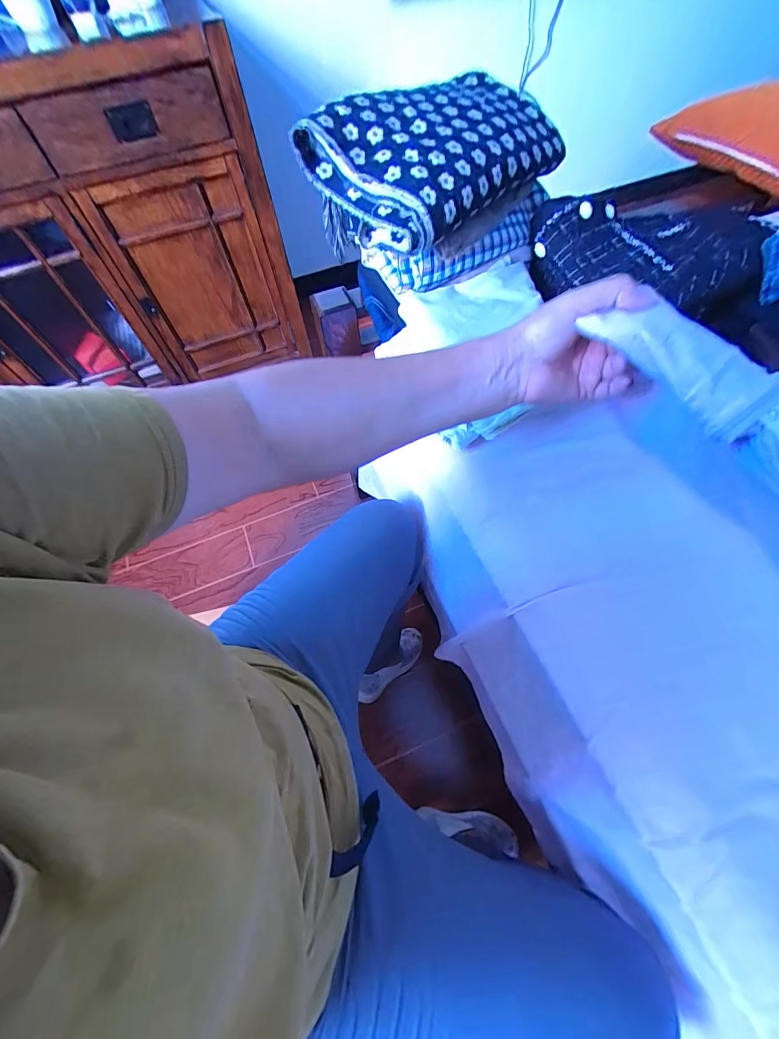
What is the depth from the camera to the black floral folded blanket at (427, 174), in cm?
49.5
